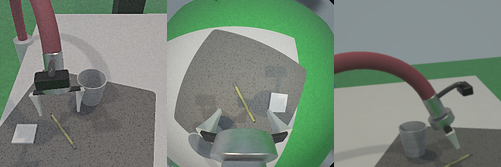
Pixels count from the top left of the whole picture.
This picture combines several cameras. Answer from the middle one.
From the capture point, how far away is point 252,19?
39.27 inches

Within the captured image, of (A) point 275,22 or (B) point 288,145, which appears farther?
(A) point 275,22

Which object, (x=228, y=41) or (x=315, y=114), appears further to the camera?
(x=315, y=114)

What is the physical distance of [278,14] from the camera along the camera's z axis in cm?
107.7

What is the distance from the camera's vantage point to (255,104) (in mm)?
213

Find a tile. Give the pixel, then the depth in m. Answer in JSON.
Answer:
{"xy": [278, 102], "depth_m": 0.211}

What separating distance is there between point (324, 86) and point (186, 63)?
192.2 cm

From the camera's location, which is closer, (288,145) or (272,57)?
(272,57)

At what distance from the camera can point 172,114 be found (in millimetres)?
180

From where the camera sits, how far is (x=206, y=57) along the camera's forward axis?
21.8cm

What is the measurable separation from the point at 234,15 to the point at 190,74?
5.021 feet

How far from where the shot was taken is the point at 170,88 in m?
0.193

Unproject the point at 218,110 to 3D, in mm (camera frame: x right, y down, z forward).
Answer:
(-59, 51, 122)

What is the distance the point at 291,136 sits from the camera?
82.8 centimetres

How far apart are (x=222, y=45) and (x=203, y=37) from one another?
4.93 inches

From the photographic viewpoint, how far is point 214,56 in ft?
0.723

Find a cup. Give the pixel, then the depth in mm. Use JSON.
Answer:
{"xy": [201, 143], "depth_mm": 132}

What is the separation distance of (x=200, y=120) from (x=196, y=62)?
0.214m

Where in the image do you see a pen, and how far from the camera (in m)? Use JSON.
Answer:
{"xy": [244, 102], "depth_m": 0.204}

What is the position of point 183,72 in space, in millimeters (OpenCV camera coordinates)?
(-270, -44, 206)
